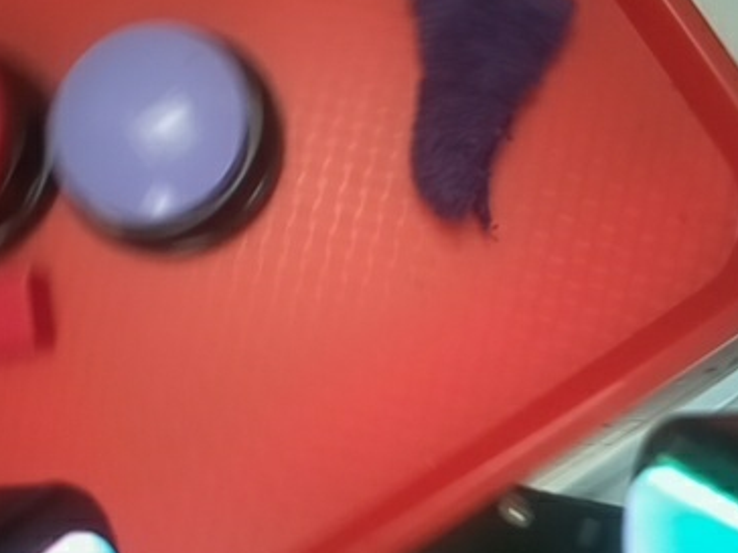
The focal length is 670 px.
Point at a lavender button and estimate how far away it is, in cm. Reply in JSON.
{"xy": [155, 118], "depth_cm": 23.1}
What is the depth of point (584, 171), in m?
0.260
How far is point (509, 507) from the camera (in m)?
0.234
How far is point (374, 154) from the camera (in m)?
0.262
